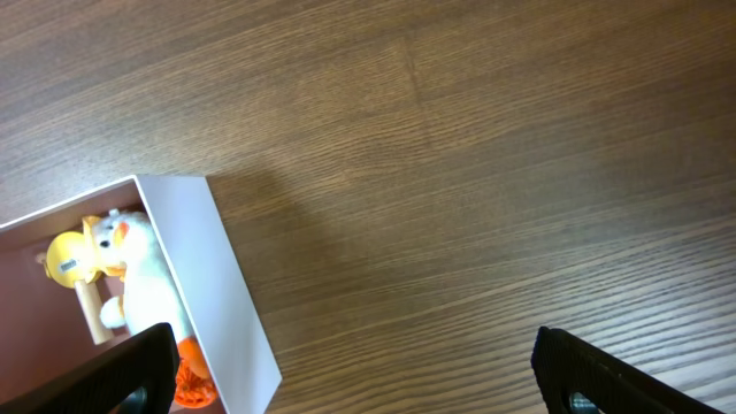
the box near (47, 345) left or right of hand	Left.
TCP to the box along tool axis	176 mm.
